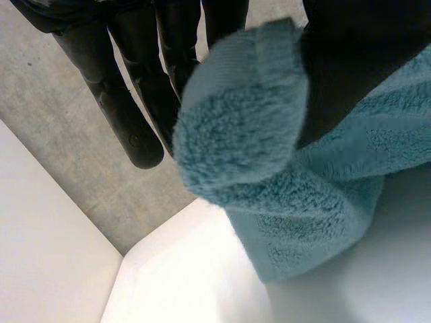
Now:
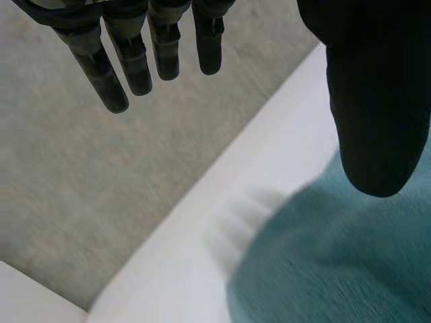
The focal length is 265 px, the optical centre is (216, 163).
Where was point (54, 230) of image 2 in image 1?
[112, 190]
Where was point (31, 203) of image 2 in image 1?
[101, 167]
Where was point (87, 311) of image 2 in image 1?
[124, 256]
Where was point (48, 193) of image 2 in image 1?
[114, 163]
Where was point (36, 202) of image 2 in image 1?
[104, 167]
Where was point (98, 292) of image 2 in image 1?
[133, 244]
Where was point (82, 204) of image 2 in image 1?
[135, 176]
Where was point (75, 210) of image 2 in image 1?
[129, 179]
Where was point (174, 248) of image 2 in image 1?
[196, 223]
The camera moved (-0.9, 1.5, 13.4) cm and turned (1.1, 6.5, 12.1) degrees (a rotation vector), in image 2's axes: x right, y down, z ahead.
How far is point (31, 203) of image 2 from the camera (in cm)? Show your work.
Match in image 1: (101, 167)
Lens distortion: small
Without the rotation = (101, 167) rotated by (-1.1, -6.5, -12.1) degrees = (68, 201)
Parallax in x = 68 - 31 = 37 px
Pixels from centre = 68 - 216 = -148 px
Depth = (focal length × move right - pixels from centre × move ahead) / parallax = (265 × (-0.9) - (-148) × 13.4) / 37 = (-238.5 - (-1983.2)) / 37 = 1744.7 / 37 = 47.2 cm
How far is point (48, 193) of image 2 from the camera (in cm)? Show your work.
Match in image 1: (114, 163)
Lens distortion: small
Without the rotation = (114, 163) rotated by (-1.1, -6.5, -12.1) degrees = (81, 194)
Parallax in x = 81 - 48 = 33 px
Pixels from centre = 81 - 216 = -135 px
Depth = (focal length × move right - pixels from centre × move ahead) / parallax = (265 × (-0.9) - (-135) × 13.4) / 33 = (-238.5 - (-1809)) / 33 = 1570.5 / 33 = 47.6 cm
